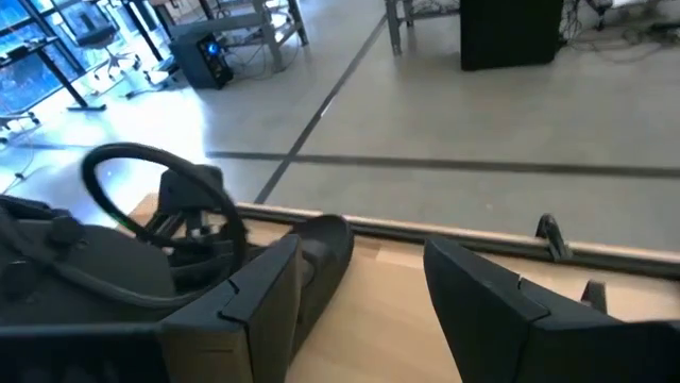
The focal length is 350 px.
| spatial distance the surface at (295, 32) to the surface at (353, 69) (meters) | 1.26 |
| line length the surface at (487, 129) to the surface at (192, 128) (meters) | 2.41 |
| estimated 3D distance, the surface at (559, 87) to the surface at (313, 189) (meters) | 1.67 |
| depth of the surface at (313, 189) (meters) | 2.05 |
